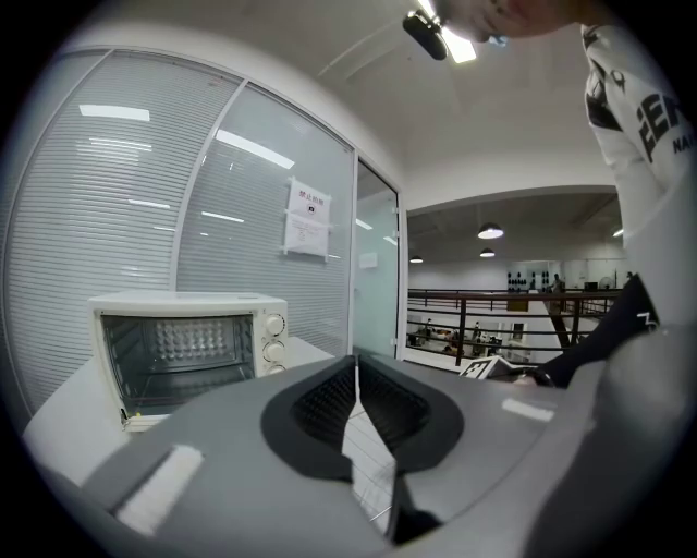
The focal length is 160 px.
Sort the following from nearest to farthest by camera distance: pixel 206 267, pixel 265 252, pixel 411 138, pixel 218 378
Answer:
pixel 218 378 < pixel 206 267 < pixel 265 252 < pixel 411 138

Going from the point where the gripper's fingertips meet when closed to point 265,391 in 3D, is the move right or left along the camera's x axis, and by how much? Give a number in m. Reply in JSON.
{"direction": "left", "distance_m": 0.048}

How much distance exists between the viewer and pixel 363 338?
1.537 metres

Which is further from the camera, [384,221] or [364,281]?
[384,221]

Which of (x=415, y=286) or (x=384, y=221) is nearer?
(x=384, y=221)

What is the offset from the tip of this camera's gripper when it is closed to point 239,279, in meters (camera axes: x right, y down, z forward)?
(-0.553, -0.044, 0.592)

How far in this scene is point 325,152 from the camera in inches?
42.86

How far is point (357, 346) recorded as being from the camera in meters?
1.482

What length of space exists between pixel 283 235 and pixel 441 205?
79.27 inches

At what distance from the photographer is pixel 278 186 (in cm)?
83.8

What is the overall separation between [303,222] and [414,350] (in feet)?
7.211

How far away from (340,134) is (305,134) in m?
0.389

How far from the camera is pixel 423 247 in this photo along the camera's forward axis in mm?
5006

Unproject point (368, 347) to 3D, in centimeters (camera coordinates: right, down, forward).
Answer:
(17.0, 71.5, 160.7)

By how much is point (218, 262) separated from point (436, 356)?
2.420 m

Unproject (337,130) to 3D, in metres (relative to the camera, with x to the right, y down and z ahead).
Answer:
(-0.131, -1.287, 1.146)

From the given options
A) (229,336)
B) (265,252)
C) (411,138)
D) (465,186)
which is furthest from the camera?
(411,138)

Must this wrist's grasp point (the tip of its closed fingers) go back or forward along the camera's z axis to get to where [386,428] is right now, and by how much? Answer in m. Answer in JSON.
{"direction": "back", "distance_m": 0.034}

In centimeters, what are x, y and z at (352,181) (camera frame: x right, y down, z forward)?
(0.2, -84.3, 131.9)

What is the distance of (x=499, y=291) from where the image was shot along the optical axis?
13.598 ft

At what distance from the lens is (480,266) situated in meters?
4.569

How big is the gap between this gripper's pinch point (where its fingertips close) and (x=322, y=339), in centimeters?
105.4

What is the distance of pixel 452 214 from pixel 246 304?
4.605m

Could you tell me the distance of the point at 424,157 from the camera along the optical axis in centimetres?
202.6

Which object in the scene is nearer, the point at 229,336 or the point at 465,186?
the point at 229,336

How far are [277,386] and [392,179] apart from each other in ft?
7.566

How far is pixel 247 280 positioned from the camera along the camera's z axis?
0.733m
